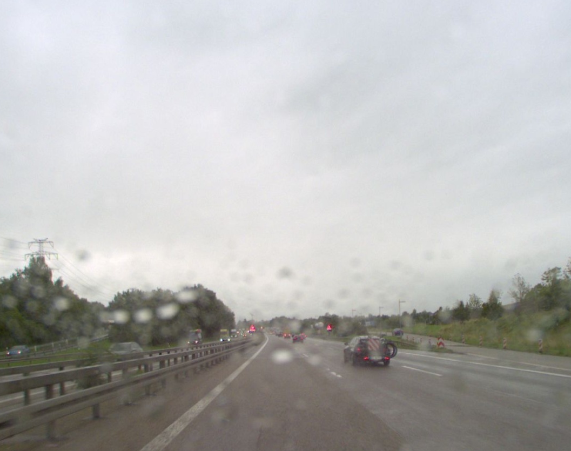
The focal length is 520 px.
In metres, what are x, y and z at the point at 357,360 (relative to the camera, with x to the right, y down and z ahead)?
(3.29, 6.14, 23.64)

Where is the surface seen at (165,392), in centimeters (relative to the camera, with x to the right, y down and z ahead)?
(-336, 453, 1381)

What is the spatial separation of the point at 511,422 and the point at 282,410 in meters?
4.19

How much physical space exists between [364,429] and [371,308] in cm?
1539

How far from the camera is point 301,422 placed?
8618 millimetres

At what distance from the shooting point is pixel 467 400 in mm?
11377

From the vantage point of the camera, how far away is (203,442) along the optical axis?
23.0 ft

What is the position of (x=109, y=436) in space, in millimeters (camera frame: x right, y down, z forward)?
(-2707, 3162, 7501)

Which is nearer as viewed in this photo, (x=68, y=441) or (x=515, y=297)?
(x=68, y=441)

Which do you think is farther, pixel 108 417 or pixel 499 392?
pixel 499 392

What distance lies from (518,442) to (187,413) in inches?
240

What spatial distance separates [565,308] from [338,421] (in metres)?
47.6

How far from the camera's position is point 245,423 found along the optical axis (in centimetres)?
859

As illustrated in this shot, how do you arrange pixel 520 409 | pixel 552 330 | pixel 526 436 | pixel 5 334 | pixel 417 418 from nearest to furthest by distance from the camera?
pixel 526 436, pixel 417 418, pixel 520 409, pixel 552 330, pixel 5 334

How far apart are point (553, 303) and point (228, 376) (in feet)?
133

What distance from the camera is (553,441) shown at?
6849 millimetres

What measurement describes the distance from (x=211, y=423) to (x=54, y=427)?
258 cm

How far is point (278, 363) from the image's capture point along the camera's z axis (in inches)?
1119

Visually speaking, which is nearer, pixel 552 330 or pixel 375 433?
pixel 375 433

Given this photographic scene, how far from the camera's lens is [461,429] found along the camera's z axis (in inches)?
310

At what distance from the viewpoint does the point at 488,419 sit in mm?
8800

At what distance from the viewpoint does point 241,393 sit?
13.2 m

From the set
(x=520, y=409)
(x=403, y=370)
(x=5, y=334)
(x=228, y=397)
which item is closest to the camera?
(x=520, y=409)
